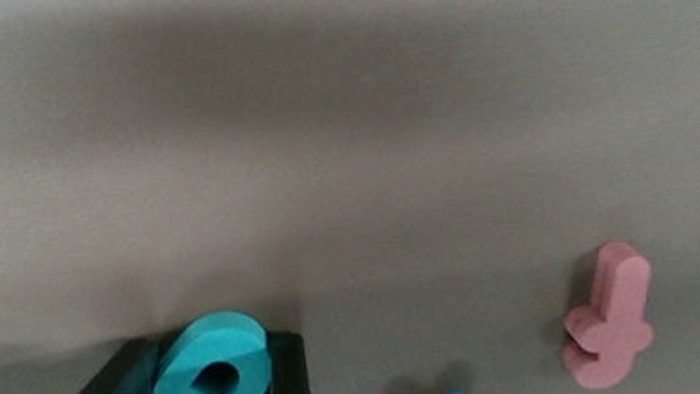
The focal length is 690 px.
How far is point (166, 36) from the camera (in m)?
0.14
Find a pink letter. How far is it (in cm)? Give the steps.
Pixel: (608, 316)
Edges: (581, 385), (643, 258)
Size in pixels = √((643 − 581)² + (385 − 258)²) = 141 px
Real size ≈ 3.4 cm
Depth = focal length × real size ÷ size in pixels = 690 × 3.4 ÷ 141 = 16.6 cm
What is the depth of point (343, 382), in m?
0.16
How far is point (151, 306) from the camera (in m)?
0.15
